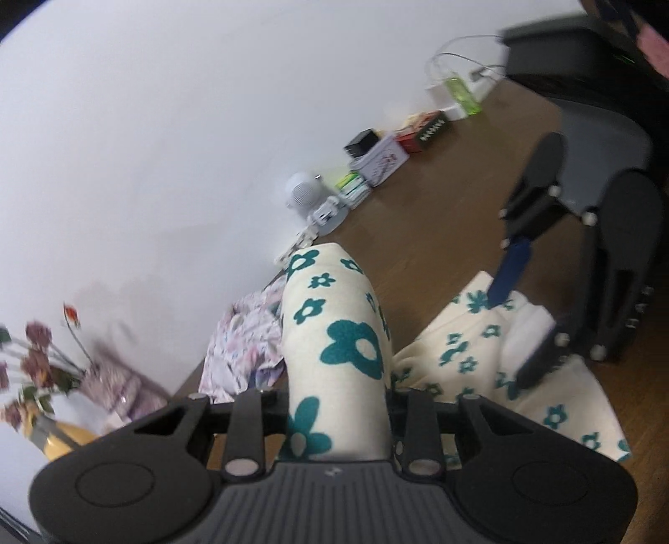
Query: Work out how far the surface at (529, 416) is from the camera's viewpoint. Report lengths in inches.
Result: Approx. 5.7 inches.
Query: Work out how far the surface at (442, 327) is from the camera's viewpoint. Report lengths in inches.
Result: Approx. 9.4 inches.
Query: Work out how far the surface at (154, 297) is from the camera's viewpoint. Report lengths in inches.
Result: Approx. 26.0 inches.
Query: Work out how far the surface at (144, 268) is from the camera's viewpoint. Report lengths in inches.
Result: Approx. 24.6 inches.
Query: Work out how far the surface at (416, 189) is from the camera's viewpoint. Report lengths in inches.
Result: Approx. 17.9 inches.
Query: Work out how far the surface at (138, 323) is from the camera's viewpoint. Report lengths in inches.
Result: Approx. 26.6 inches.
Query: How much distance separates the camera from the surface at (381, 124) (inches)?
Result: Approx. 23.8 inches.
